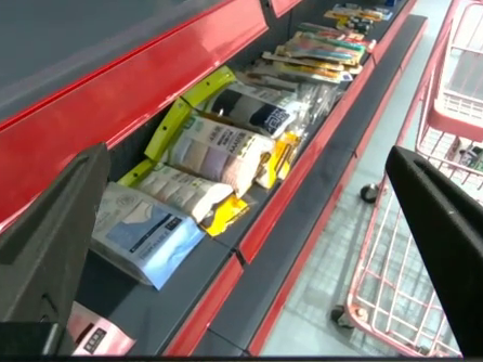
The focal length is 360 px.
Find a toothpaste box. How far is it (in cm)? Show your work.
Position in the image: (145, 235)
Opposite edges: (125, 271), (160, 202)
Apparent size = √((160 − 125)² + (271 − 202)²) = 77 px
Real size ≈ 12.6 cm
Distance from the camera = focal length × real size ÷ apparent size = 360 × 12.6 ÷ 77 = 58.9 cm
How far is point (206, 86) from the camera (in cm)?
80.0
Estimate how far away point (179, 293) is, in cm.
53.9
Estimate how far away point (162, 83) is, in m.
0.224
